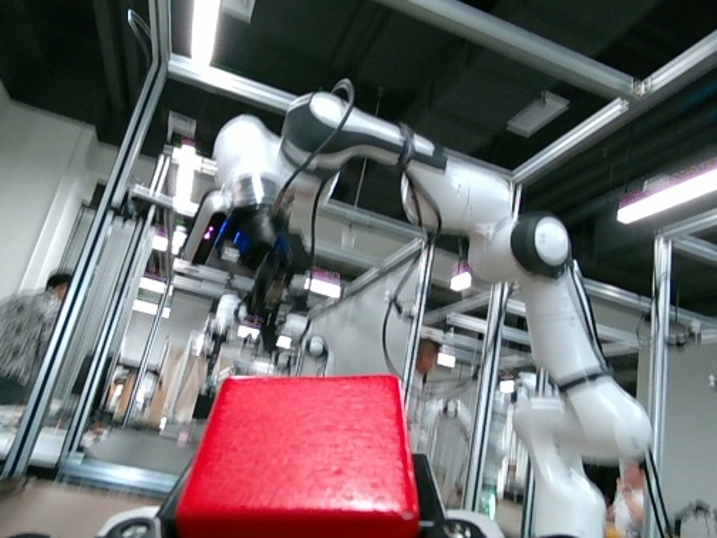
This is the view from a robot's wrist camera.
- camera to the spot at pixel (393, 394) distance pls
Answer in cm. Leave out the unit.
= 14.3
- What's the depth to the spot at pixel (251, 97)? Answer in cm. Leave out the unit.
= 171.4
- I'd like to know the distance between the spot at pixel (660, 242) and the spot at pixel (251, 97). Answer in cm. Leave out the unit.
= 157.1
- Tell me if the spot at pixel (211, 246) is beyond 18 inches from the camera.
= yep
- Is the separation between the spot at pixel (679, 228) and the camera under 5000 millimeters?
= yep
